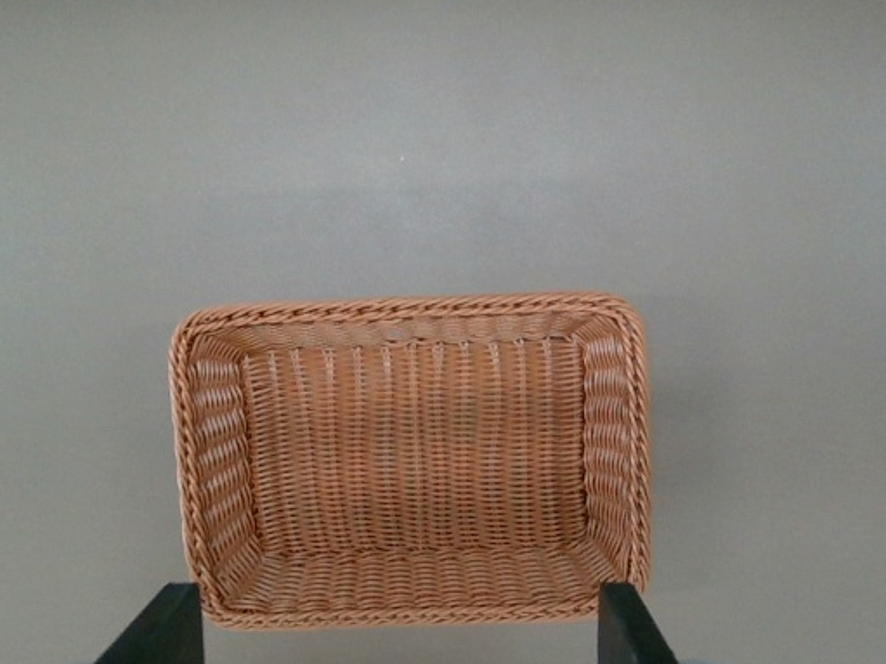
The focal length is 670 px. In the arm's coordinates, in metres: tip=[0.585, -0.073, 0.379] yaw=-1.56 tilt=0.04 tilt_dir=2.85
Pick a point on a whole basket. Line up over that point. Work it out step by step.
Whole basket: pixel (212, 439)
Going straight down, the gripper lands at: (437, 362)
Error right in the image ~ -0.170 m
Error up in the image ~ -0.050 m
Image right, in the arm's axes = (cos(yaw), sin(yaw)) = (cos(-1.56), sin(-1.56)) = (0.011, -1.000)
Image up, in the arm's axes = (-sin(yaw), cos(yaw)) = (1.000, 0.011)
Move = error right * image right + error up * image up = -0.170 * (0.011, -1.000) + (-0.050) * (1.000, 0.011) = (-0.052, 0.169) m
Goal = tip + move = (0.585, -0.073) + (-0.052, 0.169) = (0.533, 0.096) m
Distance to move = sqrt((-0.052)**2 + 0.169**2) = 0.177 m
Lined up already (within 0.02 m)? 0.177 >= 0.02, so no
